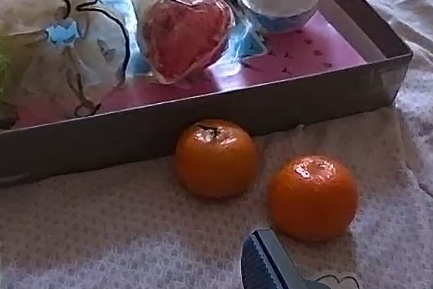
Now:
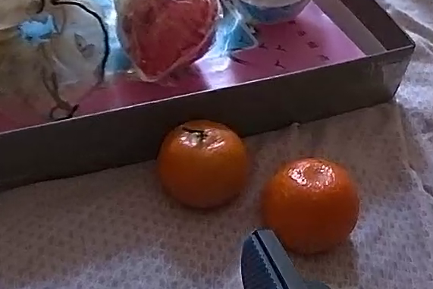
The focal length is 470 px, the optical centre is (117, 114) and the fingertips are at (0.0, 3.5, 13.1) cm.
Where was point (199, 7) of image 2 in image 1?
[214, 16]
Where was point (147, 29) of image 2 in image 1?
[166, 35]
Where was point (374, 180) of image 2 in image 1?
[373, 178]
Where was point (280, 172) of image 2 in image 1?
[285, 167]
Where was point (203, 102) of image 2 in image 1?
[215, 103]
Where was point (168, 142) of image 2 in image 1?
[184, 139]
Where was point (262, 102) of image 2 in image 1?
[270, 105]
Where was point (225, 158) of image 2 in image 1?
[236, 154]
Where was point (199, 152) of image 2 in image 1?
[212, 147]
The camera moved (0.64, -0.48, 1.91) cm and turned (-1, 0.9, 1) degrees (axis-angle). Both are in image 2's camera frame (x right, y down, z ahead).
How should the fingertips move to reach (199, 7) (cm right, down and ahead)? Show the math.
Match in image 1: (214, 16)
Lens distortion: small
Without the rotation = (214, 16) rotated by (1, -0.9, -1) degrees = (205, 6)
Disparity in x = 205 - 199 = 6 px, too small to triangulate
Depth by eye ~ 22.2 cm
Right of the camera ~ 4.0 cm
Down from the camera ~ -5.2 cm
Offset = (right, down, depth) - fingertips = (4.0, -5.2, 22.2) - (0.0, 3.5, 13.1) = (4.0, -8.7, 9.1) cm
If I closed now, would that point be between the fingertips? no
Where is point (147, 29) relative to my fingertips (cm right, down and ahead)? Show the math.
Match in image 1: (166, 35)
Lens distortion: small
Without the rotation = (166, 35) rotated by (1, -0.9, -1) degrees = (157, 26)
Disparity in x = 157 - 147 = 10 px
Pixels from centre = 157 - 117 = 40 px
Depth = (focal length * move right - pixels from centre * move ahead) / disparity = (470 * 0.64 - 40 * 1.91) / 10 = (300.8 - 76.4) / 10 = 224.4 / 10 = 22.4 cm
Right of the camera = (x - centre x) * depth / focal length = (147 - 117) * 22.4 / 470 = 1.4 cm
Down from the camera = (y - centre y) * depth / focal length = (29 - 114) * 22.4 / 470 = -4.1 cm
Offset = (right, down, depth) - fingertips = (1.4, -4.1, 22.4) - (0.0, 3.5, 13.1) = (1.4, -7.6, 9.3) cm
If I closed now, would that point be between the fingertips? no
